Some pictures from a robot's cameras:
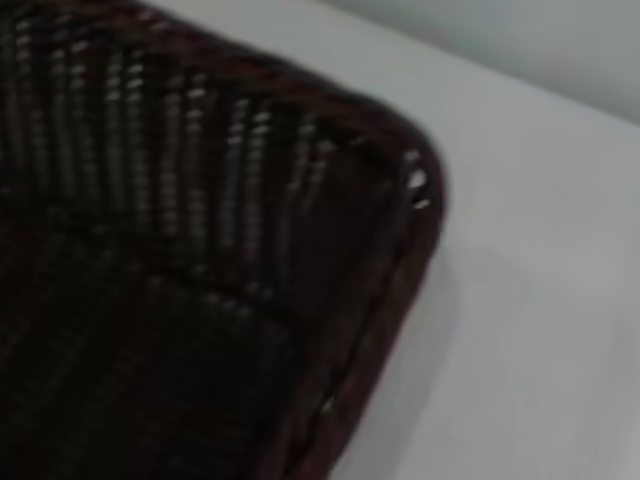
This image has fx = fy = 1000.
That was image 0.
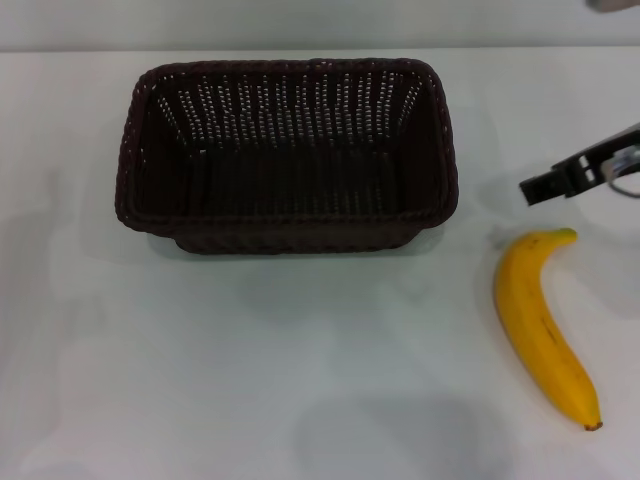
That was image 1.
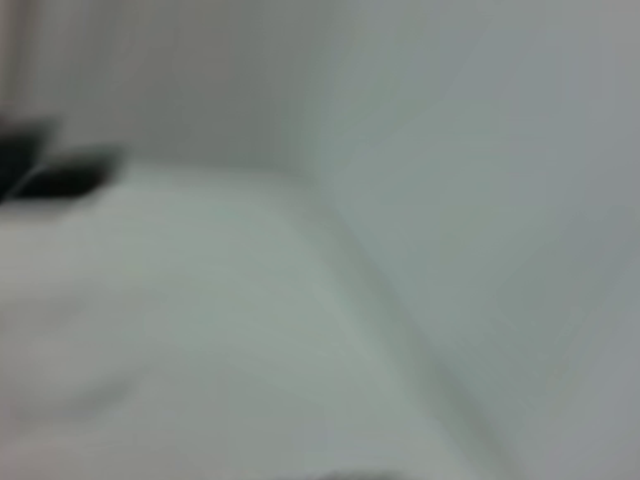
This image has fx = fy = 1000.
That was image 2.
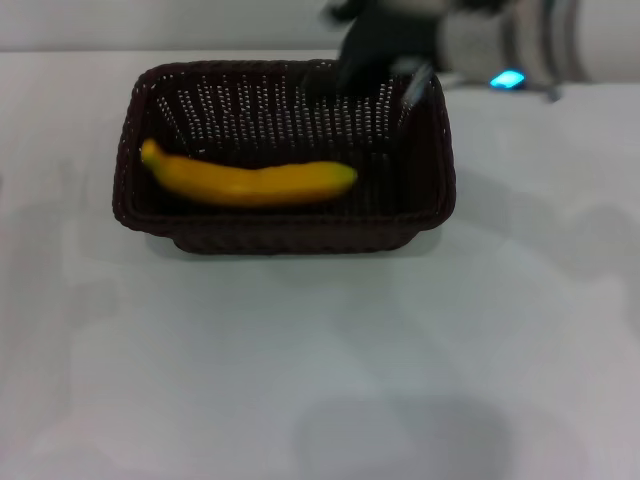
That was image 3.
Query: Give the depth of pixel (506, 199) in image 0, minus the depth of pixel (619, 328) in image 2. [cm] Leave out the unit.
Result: -8.3
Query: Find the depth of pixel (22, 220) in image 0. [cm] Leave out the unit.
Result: 41.9
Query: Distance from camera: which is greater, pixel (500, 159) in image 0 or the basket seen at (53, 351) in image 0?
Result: pixel (500, 159) in image 0
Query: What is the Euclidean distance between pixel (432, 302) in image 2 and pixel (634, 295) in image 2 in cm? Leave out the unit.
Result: 19.4
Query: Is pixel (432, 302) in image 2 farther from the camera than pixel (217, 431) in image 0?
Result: yes
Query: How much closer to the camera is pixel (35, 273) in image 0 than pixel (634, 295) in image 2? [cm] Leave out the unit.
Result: 11.6
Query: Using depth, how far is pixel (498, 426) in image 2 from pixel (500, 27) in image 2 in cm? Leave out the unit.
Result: 25.3
